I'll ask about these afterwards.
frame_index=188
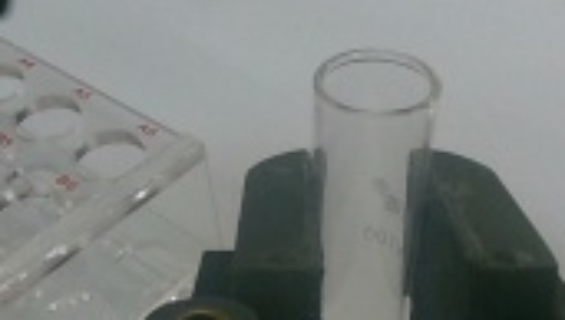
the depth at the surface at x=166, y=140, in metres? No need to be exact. 0.17
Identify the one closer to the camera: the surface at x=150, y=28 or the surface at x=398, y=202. surface at x=398, y=202
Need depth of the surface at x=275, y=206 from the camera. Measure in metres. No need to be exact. 0.09
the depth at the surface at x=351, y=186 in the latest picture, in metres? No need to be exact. 0.09
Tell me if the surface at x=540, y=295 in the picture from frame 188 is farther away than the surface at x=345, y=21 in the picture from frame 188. nope
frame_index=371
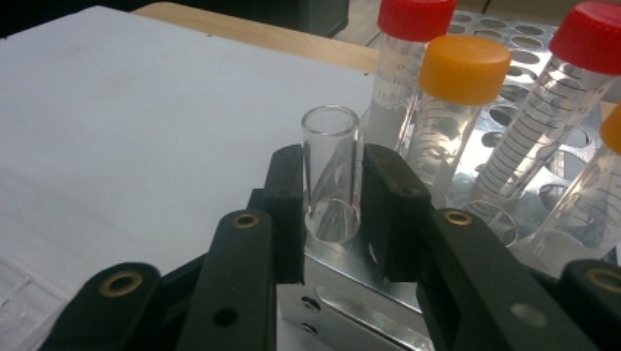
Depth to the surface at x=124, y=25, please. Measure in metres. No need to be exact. 0.40
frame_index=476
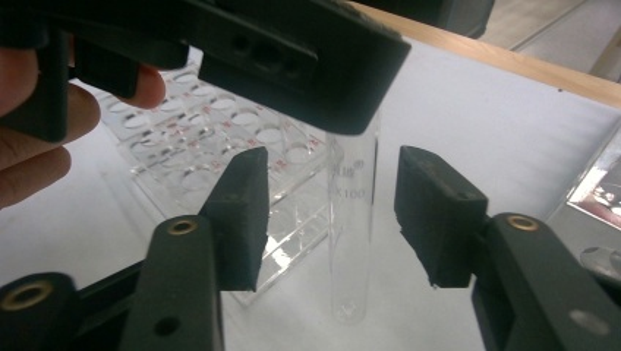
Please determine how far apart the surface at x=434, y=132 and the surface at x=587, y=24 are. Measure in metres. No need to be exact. 2.73
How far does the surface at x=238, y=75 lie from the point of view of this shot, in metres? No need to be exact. 0.07
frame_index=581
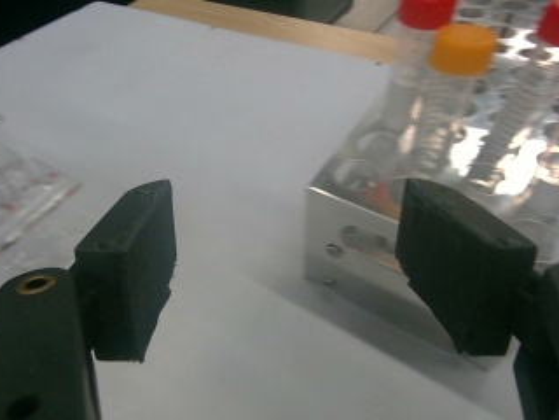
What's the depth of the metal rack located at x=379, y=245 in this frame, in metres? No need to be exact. 0.17
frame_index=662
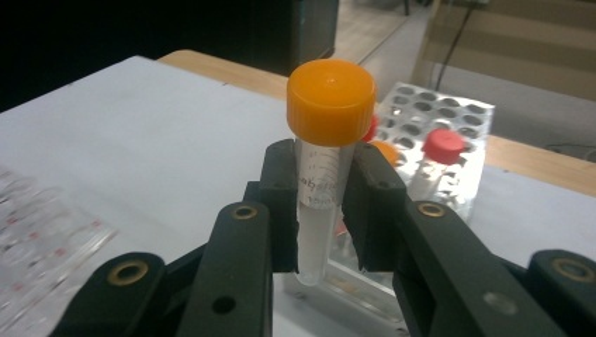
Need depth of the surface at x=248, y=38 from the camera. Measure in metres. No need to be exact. 1.49
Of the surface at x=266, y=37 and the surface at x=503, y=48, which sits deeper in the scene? surface at x=266, y=37
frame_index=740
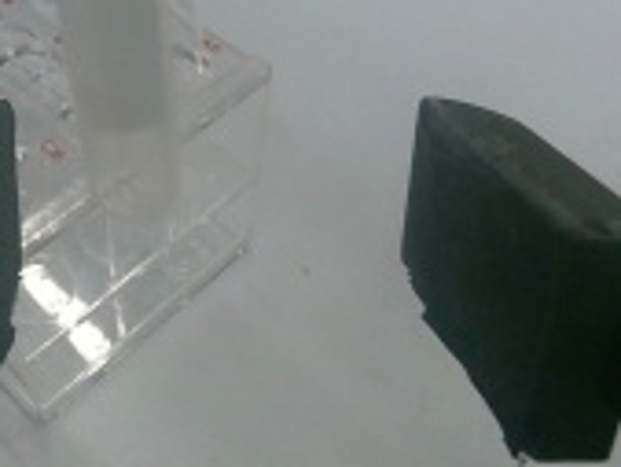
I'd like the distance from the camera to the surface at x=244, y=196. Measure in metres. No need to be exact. 0.25
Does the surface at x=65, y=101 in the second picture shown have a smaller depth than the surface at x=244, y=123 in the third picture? nope
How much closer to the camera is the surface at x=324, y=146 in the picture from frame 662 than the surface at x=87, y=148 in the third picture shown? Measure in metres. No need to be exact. 0.22
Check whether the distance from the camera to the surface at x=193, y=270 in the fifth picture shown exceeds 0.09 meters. nope
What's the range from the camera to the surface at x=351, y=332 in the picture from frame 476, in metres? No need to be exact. 0.17
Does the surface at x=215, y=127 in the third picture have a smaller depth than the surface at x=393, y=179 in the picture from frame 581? nope
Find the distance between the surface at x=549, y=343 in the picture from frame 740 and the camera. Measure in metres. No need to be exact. 0.08
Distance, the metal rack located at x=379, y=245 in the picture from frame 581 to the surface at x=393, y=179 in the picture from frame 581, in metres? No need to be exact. 0.03
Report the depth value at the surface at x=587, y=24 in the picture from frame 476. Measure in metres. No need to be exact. 2.13
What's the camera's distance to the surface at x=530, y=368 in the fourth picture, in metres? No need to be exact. 0.07
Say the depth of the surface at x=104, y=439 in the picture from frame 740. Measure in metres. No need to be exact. 0.20
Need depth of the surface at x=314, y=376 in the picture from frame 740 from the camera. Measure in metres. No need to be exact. 0.22
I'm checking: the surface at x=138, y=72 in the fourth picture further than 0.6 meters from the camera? nope
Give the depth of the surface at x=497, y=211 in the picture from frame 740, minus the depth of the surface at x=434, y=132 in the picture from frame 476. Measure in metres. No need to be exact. -0.20
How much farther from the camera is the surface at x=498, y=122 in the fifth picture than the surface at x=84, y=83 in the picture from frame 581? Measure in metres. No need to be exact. 1.35
